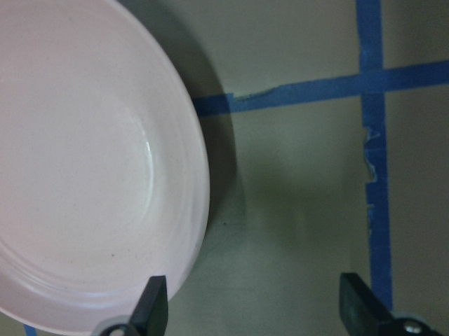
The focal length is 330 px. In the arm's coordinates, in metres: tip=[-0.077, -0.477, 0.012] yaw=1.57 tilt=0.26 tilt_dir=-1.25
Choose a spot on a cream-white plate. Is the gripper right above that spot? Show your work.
Cream-white plate: at (105, 171)
Spot straight below the gripper: (258, 264)
Offset right in the image ≈ -0.088 m
Offset up in the image ≈ 0.051 m
Image right, in the arm's axes = (cos(yaw), sin(yaw)) = (cos(1.57), sin(1.57)) = (0.001, 1.000)
Image up, in the arm's axes = (-sin(yaw), cos(yaw)) = (-1.000, 0.001)
Move = offset right · image right + offset up · image up = -0.088 · (0.001, 1.000) + 0.051 · (-1.000, 0.001) = (-0.051, -0.088) m
Goal = tip + move = (-0.077, -0.477) + (-0.051, -0.088) = (-0.128, -0.565) m
Length of the move = √((-0.051)² + (-0.088)²) = 0.102 m
Lined up (within 0.02 m)? 0.102 ≥ 0.02, so no
